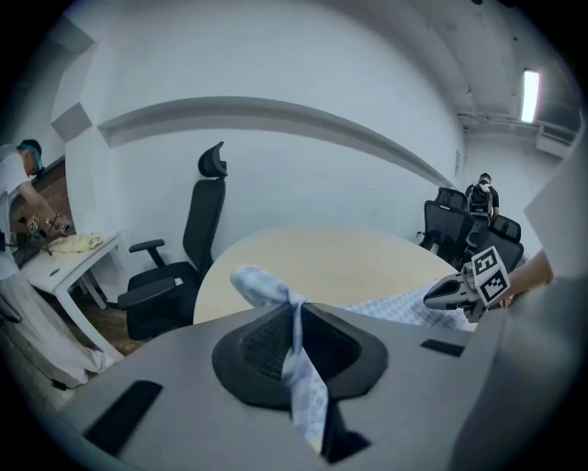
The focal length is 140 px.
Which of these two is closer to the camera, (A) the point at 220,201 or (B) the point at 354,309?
(B) the point at 354,309

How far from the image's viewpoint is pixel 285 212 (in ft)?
3.53

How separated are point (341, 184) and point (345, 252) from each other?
83.6 centimetres

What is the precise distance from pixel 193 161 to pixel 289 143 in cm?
67.2

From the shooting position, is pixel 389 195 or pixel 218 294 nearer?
pixel 218 294

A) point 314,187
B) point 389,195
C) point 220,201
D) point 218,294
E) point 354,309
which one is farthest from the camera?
point 389,195

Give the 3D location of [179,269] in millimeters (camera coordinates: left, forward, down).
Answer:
(792, 780, 234)

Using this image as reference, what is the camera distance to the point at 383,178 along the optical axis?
1310 millimetres

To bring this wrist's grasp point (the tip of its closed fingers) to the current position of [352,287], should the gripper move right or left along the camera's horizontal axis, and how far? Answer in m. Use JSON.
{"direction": "right", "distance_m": 0.148}

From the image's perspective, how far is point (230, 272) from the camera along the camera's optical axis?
0.38m

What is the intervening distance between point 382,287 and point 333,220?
3.173 feet

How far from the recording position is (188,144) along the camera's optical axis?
0.67 meters

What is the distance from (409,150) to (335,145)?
934mm

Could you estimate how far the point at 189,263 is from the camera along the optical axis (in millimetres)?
867

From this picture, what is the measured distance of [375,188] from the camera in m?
1.31

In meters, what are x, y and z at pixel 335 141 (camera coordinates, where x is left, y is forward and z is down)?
(-0.335, 0.998, -0.775)

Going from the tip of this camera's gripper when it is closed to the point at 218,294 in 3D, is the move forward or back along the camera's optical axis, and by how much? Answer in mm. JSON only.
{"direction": "forward", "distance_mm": 186}

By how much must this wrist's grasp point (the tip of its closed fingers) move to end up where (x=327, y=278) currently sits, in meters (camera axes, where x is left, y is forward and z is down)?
(-0.085, 0.276, 0.071)

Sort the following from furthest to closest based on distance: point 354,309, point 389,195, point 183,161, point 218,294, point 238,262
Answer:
point 389,195 > point 183,161 > point 238,262 > point 218,294 > point 354,309

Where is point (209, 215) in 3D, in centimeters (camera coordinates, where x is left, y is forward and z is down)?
(37.0, 54.7, -8.4)

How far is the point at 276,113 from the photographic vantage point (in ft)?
2.57

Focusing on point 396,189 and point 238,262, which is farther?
point 396,189

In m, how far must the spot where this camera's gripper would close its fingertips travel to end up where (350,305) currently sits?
0.23

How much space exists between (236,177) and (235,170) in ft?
0.14

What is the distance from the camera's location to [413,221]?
6.027ft

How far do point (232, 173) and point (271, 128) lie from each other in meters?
0.41

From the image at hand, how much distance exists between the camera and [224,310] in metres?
0.26
